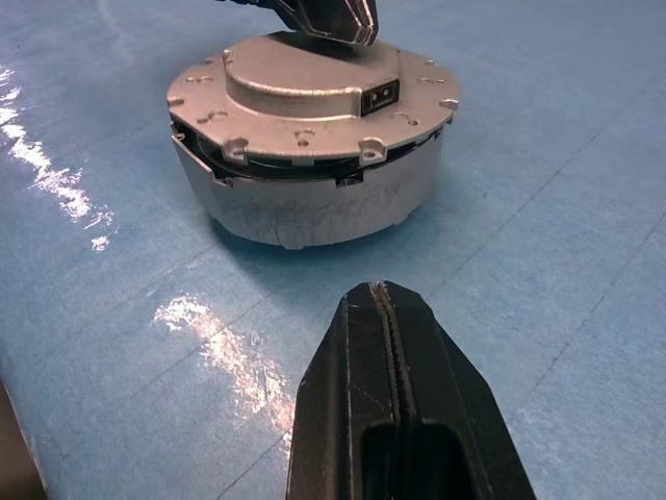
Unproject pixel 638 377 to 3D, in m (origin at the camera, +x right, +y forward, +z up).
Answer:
(0.085, 0.111, -0.035)

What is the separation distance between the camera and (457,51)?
0.831 ft

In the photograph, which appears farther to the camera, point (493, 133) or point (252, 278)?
point (493, 133)

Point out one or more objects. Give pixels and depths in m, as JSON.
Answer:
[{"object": "round silver metal motor housing", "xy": [313, 203], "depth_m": 0.123}]

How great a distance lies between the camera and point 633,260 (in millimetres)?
137

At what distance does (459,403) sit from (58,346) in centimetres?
12.6

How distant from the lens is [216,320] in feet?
0.434

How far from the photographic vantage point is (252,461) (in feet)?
0.339

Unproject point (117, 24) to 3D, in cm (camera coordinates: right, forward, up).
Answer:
(-17.3, 33.5, 18.6)

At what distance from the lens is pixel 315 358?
0.076 m

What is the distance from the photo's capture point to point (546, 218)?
153 mm

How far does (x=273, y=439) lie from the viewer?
0.107m

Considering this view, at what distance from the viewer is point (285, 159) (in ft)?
0.376

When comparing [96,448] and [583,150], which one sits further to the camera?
[583,150]

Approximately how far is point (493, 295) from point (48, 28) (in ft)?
1.341

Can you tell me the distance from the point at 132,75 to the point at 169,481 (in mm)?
254

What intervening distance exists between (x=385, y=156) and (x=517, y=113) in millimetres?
124

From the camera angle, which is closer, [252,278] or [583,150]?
[252,278]
